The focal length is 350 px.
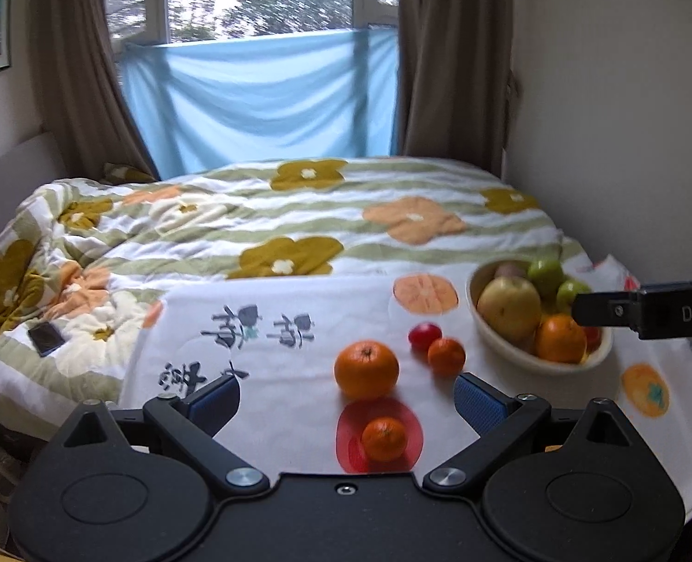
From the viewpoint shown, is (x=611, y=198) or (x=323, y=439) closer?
(x=323, y=439)

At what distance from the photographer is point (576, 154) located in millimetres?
973

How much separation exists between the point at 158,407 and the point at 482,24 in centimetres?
168.2

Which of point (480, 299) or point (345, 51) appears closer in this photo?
point (480, 299)

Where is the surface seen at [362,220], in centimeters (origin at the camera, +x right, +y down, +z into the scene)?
(4.7, -17.1, 96.1)

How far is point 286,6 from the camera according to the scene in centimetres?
117.9

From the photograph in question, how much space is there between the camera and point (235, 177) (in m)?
1.24

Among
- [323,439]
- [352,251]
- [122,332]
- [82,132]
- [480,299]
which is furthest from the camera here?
[82,132]

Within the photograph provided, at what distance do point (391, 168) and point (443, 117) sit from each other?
0.44 metres

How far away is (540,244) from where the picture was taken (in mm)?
848

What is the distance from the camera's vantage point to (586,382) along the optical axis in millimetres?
307

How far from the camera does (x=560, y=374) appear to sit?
29.3 centimetres

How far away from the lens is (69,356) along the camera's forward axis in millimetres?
546

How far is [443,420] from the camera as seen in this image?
0.29 meters

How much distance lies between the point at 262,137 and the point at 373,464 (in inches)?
62.37

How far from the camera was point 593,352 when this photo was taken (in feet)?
1.06

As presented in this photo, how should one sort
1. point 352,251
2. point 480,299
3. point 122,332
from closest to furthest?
point 480,299 → point 122,332 → point 352,251

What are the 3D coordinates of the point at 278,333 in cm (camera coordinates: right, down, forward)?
(-7.6, 5.8, 37.9)

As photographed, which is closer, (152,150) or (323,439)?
(323,439)

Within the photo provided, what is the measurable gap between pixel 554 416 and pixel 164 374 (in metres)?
0.36

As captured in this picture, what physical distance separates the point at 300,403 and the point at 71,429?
253 mm

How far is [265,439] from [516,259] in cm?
38.8

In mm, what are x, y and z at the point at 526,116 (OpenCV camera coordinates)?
(768, -719, 1213)
